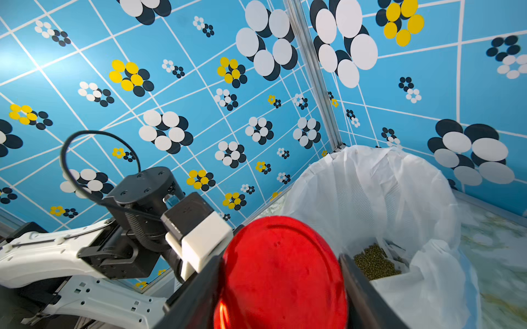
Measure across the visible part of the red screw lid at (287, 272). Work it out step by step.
Physical size ≈ 5.0 cm
Edges: (221, 272), (341, 272)
Size in the image = 341 - 221 = 120 px
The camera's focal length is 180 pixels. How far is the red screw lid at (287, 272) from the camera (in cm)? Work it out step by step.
Distance from the camera = focal length * physical size / size in the image = 180 * 5.0 / 120 = 7.5 cm
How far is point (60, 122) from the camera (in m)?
0.475
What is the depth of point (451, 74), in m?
0.372
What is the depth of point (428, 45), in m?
0.378
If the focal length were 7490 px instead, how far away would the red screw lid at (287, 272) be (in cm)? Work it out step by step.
Distance from the camera = focal length * physical size / size in the image = 7490 * 5.0 / 120 = 312.1 cm
